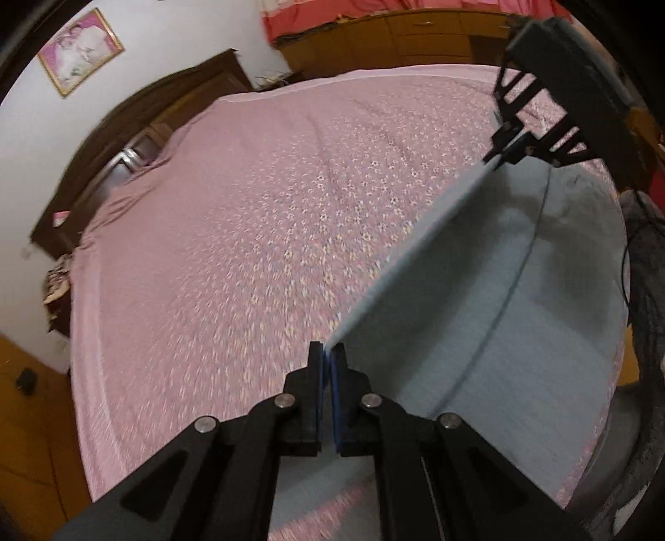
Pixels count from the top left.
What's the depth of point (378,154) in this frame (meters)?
approx. 0.427 meters
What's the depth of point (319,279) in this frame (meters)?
approx. 0.331 meters
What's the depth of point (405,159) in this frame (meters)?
approx. 0.392 meters
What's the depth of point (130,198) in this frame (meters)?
approx. 1.104 meters
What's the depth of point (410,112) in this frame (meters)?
approx. 0.479 meters
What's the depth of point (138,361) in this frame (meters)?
approx. 0.399 meters
